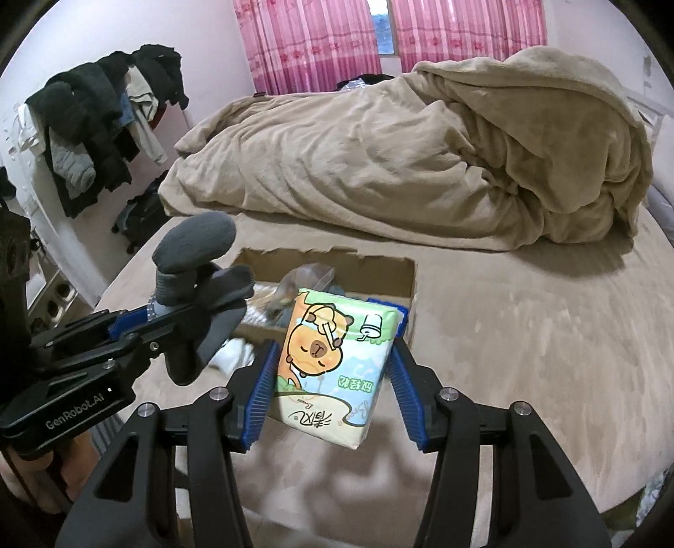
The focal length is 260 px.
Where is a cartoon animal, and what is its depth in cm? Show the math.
Pixel: (314, 341)
Edges: (305, 376), (327, 303)
Span in the image = √((327 − 305)² + (376 − 303)²) = 76 px
Real span ≈ 3.2 cm
Distance from the camera = focal length × real span ÷ span in the image = 260 × 3.2 ÷ 76 = 10.9 cm
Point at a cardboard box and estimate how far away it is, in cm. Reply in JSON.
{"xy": [387, 278], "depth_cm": 33.2}
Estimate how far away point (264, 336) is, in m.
0.28
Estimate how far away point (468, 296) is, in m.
0.34
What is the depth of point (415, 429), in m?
0.07
